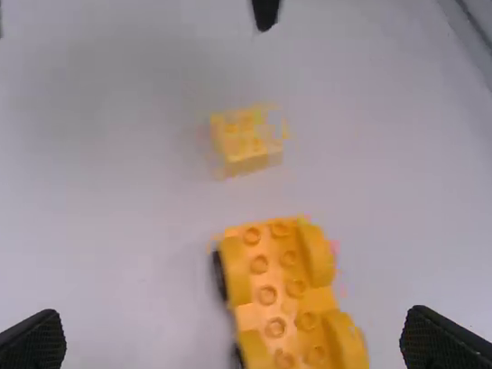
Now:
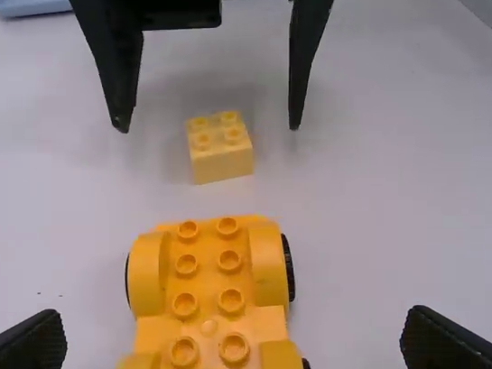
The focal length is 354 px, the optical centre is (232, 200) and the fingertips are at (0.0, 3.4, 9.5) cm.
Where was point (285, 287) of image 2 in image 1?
[332, 273]
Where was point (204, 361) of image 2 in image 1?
[289, 330]
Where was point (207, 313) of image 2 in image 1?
[282, 297]
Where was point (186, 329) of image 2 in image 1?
[271, 310]
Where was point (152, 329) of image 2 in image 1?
[248, 313]
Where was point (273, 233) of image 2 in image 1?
[318, 234]
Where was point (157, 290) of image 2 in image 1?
[247, 285]
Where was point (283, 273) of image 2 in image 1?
[330, 264]
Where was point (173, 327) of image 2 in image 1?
[263, 310]
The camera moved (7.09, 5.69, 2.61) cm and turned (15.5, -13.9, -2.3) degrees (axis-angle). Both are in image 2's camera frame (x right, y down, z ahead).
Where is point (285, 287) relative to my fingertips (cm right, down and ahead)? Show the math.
Same point in image 1: (332, 273)
Lens distortion: small
Without the rotation = (332, 273) rotated by (-15.5, 13.9, 2.3) degrees = (446, 405)
Disparity in x = 446 − 285 = 161 px
Pixels from centre = 446 − 232 = 214 px
Depth = (focal length × move right − pixels from centre × move ahead) / disparity = (354 × 7.09 − 214 × 2.61) / 161 = (2509.86 − 558.54) / 161 = 1951.32 / 161 = 12.1 cm
Right of the camera = (x − centre x) × depth / focal length = (285 − 232) × 12.1 / 354 = 1.8 cm
Down from the camera = (y − centre y) × depth / focal length = (287 − 200) × 12.1 / 354 = 3.0 cm
Offset = (right, down, depth) − fingertips = (1.8, 3.0, 12.1) − (0.0, 3.4, 9.5) = (1.8, -0.4, 2.6) cm
Between the fingers? no
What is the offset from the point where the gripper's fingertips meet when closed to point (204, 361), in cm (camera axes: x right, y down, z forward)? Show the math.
Same point in image 1: (289, 330)
Lens distortion: small
Without the rotation = (289, 330) rotated by (-15.5, 13.9, 2.3) degrees = (392, 476)
Disparity in x = 392 − 204 = 188 px
Pixels from centre = 392 − 232 = 160 px
Depth = (focal length × move right − pixels from centre × move ahead) / disparity = (354 × 7.09 − 160 × 2.61) / 188 = (2509.86 − 417.6) / 188 = 2092.26 / 188 = 11.1 cm
Right of the camera = (x − centre x) × depth / focal length = (204 − 232) × 11.1 / 354 = -0.9 cm
Down from the camera = (y − centre y) × depth / focal length = (361 − 200) × 11.1 / 354 = 5.0 cm
Offset = (right, down, depth) − fingertips = (-0.9, 5.0, 11.1) − (0.0, 3.4, 9.5) = (-0.9, 1.6, 1.6) cm
Between the fingers? no
